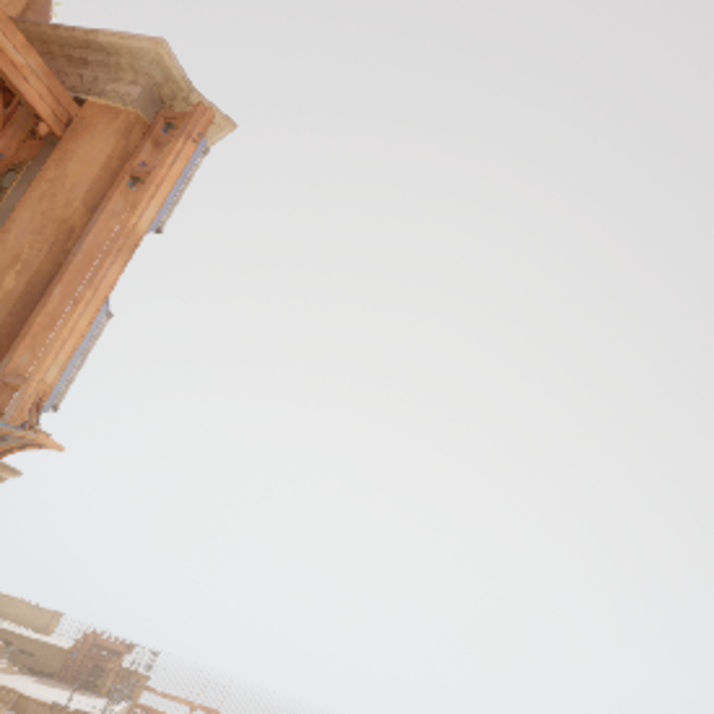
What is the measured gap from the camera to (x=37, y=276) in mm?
10079

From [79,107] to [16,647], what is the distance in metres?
26.8

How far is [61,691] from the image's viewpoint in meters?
29.7

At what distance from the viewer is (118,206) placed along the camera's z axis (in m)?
10.5

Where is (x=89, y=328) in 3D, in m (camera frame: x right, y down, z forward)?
(-2.67, -0.19, 9.64)

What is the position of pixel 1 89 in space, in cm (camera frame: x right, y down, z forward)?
(-383, -289, 1099)

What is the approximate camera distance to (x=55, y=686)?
3090 centimetres

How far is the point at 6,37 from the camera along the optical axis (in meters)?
10.3

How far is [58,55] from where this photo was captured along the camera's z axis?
11.5m

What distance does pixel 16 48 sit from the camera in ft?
34.1

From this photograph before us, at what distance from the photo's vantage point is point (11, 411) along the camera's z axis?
9091mm

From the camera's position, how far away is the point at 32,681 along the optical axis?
29832 millimetres

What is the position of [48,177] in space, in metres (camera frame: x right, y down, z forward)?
(-3.31, -1.89, 10.69)
